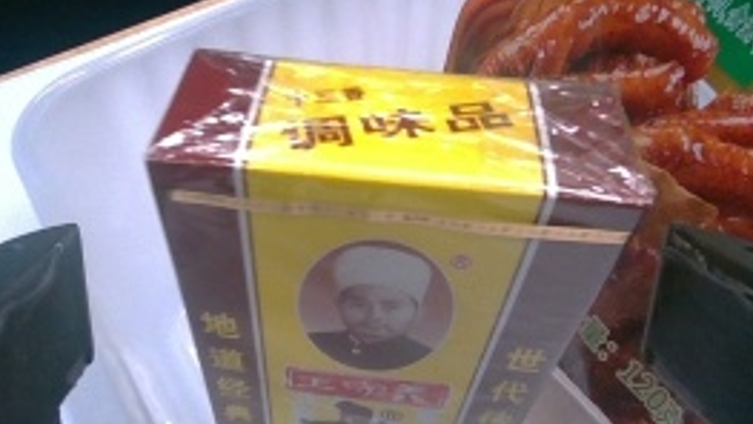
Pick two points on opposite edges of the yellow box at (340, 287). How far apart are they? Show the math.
Real size ≈ 5.6 cm
Endpoints: (180, 273), (585, 309)
Size in the image = √((585 − 180)² + (309 − 273)²) = 407 px
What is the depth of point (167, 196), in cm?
7.8
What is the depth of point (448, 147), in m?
0.074
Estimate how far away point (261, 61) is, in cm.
8.6
